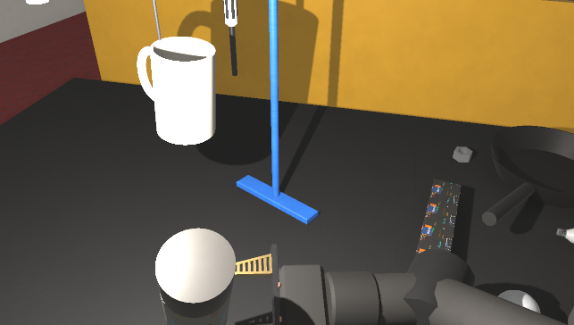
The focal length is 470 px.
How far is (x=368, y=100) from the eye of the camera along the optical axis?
3.966ft

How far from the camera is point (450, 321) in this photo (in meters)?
0.43

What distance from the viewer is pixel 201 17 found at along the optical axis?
1193mm

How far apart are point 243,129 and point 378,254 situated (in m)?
0.44

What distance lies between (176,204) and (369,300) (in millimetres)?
437

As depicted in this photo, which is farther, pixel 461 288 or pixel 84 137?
pixel 84 137

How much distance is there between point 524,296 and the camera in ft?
1.83

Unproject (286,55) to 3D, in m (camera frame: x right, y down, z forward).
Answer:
(-0.001, -0.271, 1.195)

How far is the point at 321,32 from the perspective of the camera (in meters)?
1.14

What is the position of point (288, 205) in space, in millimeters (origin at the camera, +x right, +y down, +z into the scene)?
(4, 71, 778)

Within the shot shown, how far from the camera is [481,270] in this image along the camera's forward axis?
0.67m

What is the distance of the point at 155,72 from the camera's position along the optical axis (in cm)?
49.3

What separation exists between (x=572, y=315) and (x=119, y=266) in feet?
2.01

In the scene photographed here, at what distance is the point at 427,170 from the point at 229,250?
60.1 cm

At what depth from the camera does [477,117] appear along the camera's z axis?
116.4 cm
